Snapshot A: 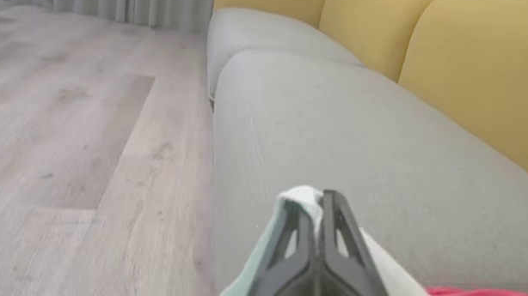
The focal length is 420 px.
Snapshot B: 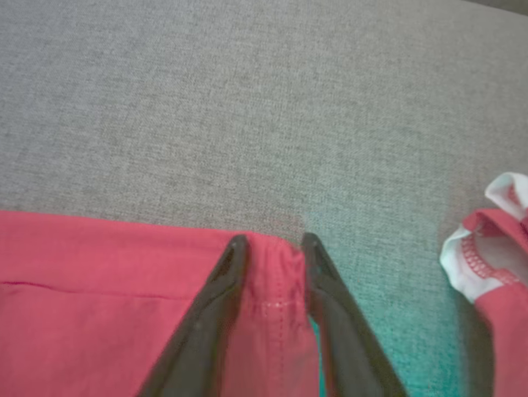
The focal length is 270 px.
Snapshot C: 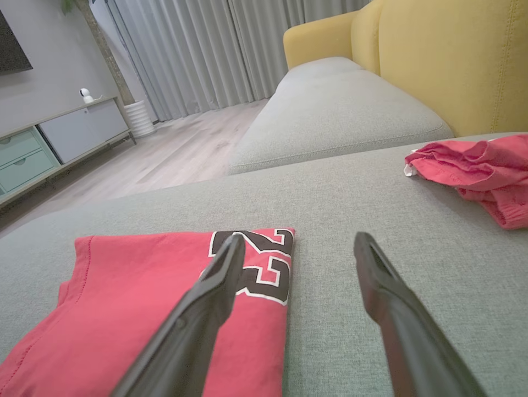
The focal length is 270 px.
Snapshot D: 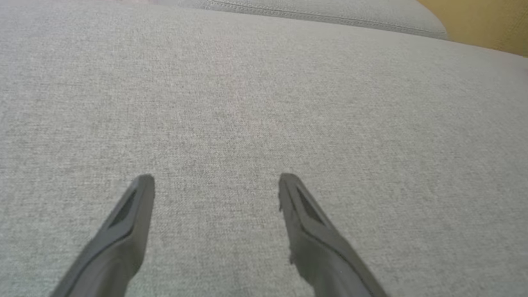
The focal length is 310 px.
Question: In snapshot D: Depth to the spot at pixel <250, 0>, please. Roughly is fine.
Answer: approximately 0.5m

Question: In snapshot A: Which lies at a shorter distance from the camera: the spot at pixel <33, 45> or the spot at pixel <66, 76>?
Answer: the spot at pixel <66, 76>

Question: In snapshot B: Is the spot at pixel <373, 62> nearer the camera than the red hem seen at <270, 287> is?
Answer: no

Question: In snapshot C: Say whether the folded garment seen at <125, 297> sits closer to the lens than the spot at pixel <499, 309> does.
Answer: no

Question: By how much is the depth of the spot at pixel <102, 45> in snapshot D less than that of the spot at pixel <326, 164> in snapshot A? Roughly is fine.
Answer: 0.4m

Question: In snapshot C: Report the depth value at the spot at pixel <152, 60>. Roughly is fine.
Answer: approximately 3.8m

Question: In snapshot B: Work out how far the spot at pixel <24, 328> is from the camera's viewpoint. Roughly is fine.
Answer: approximately 0.1m

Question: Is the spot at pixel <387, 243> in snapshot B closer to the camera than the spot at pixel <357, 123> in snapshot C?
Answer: yes

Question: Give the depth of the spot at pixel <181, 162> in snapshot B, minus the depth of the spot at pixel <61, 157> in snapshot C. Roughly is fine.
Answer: -2.2m

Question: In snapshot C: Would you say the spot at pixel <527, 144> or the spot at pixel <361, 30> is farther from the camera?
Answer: the spot at pixel <361, 30>

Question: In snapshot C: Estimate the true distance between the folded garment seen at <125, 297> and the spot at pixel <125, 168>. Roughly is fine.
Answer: approximately 2.4m

